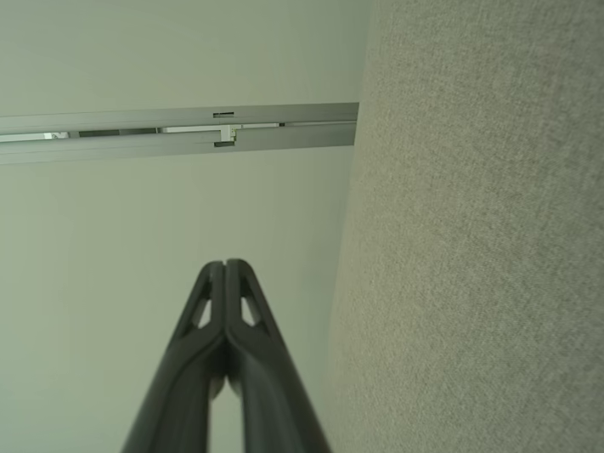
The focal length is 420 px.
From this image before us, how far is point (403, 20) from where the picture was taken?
0.28 meters

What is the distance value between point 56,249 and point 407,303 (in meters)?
0.43

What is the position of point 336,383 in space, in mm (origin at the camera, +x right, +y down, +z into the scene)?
(34, 157, 432)

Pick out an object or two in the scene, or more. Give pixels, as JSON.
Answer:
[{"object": "rail", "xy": [25, 155]}]

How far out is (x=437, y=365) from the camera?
24.7 cm

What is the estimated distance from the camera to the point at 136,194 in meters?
0.50

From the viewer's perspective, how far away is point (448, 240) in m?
0.24

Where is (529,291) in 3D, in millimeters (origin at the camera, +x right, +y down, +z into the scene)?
(88, 26, 185)

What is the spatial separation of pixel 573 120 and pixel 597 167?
0.02 metres

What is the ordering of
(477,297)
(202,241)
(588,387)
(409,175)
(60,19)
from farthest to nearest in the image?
1. (202,241)
2. (60,19)
3. (409,175)
4. (477,297)
5. (588,387)

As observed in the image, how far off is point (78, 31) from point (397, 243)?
14.84 inches

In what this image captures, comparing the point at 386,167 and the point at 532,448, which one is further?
the point at 386,167

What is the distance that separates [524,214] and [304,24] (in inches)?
14.62

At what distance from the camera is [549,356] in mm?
176

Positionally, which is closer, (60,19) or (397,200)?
(397,200)

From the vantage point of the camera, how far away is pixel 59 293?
0.52m

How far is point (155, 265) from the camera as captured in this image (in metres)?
0.54

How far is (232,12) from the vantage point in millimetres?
433
